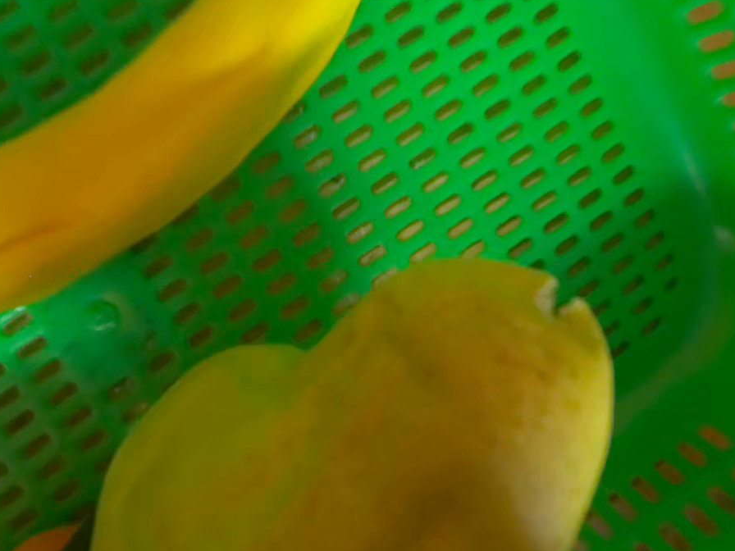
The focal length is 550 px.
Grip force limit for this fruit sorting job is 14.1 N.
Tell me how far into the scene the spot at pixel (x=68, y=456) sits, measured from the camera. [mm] 136 mm
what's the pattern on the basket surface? rows of small elongated holes
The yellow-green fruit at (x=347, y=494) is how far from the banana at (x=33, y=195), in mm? 77 mm
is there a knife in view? no, no knife visible
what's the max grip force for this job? The grip force limit is 14.1 N.
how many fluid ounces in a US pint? A US pint is 16 US fluid ounces.
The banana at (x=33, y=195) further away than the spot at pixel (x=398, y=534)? yes
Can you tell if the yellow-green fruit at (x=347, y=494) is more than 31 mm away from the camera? yes
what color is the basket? green
